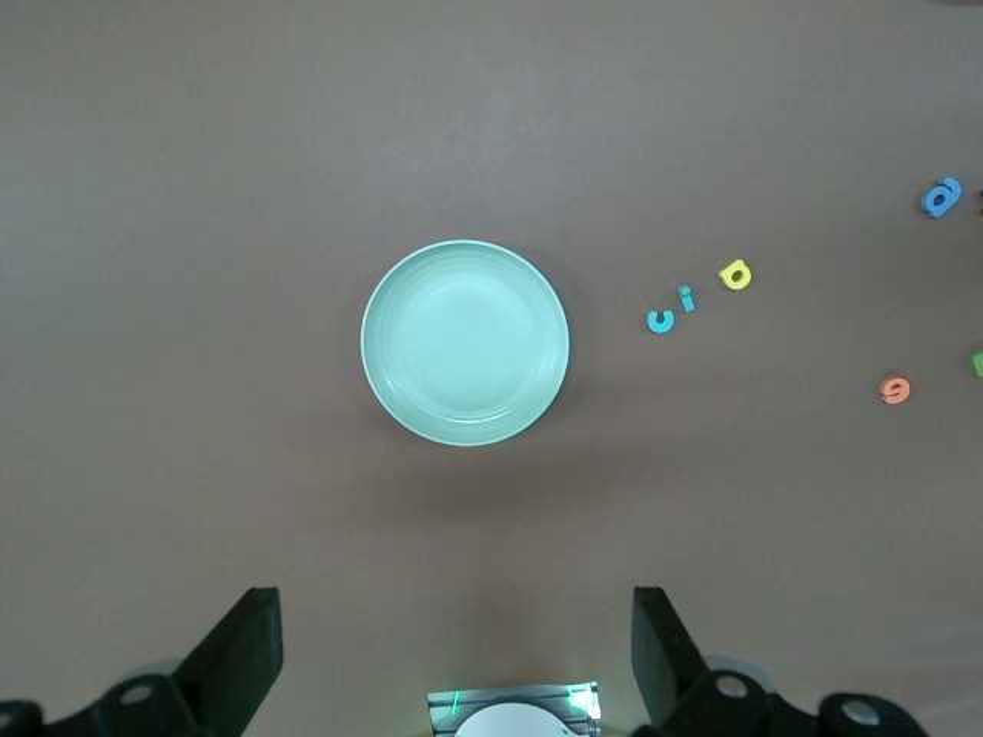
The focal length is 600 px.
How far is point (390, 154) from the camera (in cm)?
55.3
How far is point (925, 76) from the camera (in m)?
0.53
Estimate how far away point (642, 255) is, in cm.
56.7
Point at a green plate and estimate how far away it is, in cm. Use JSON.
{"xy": [466, 337], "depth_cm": 58.3}
